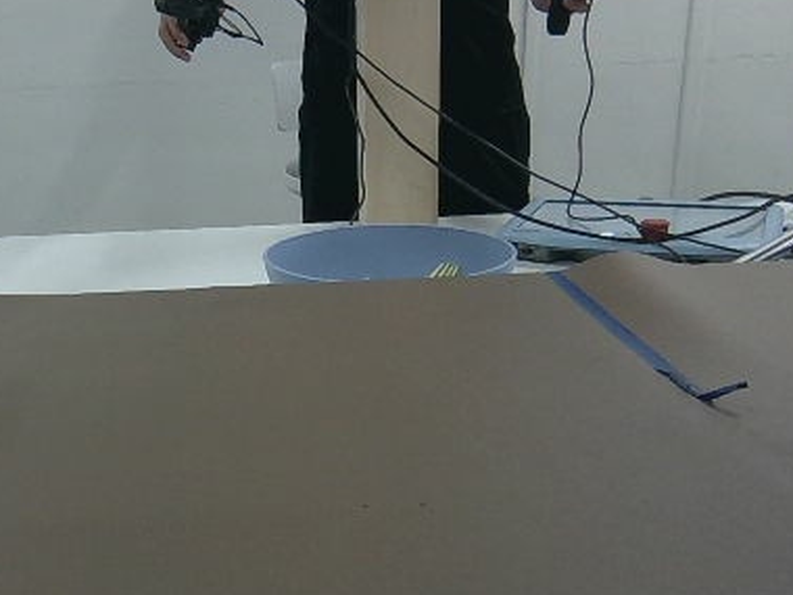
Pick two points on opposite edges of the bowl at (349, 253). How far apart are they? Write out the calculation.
Real span ≈ 19.9 cm
Edges: (263, 256), (512, 247)
Span in the image = sqrt((512 - 263)^2 + (256 - 247)^2) = 249 px
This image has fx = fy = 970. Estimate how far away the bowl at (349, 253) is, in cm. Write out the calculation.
Distance from the camera = focal length * real span / span in the image = 970 * 19.9 / 249 = 77.5 cm
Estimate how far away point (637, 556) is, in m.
0.328
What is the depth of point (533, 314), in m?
0.581
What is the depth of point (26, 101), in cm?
237.2
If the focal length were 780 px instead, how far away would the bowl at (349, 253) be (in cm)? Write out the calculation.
Distance from the camera = focal length * real span / span in the image = 780 * 19.9 / 249 = 62.3 cm
